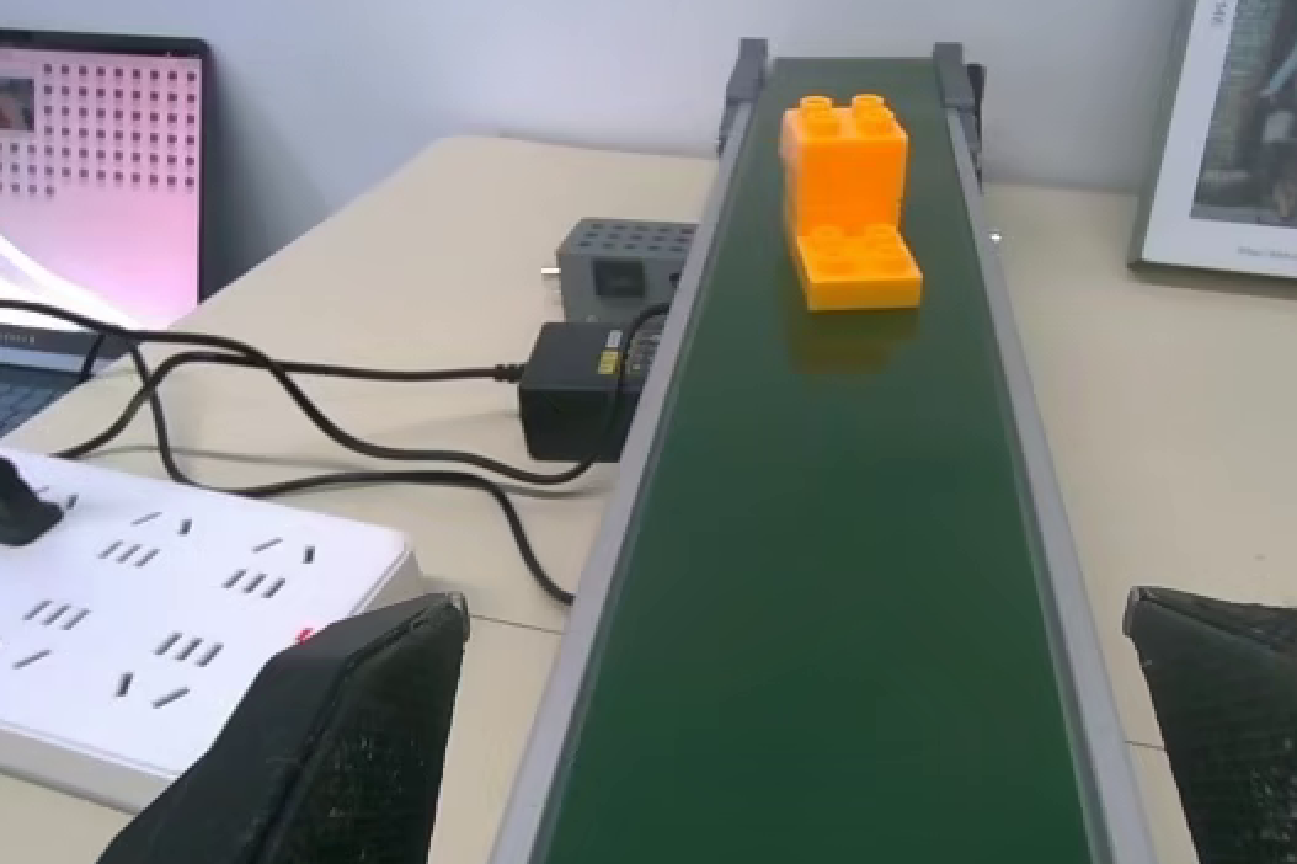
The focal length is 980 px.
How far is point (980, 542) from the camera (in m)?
0.21
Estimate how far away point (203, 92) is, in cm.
73.4
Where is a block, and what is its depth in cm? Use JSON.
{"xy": [852, 272], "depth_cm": 29.5}
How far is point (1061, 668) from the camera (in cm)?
17.9
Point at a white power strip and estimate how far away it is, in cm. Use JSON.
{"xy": [97, 653], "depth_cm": 24.4}
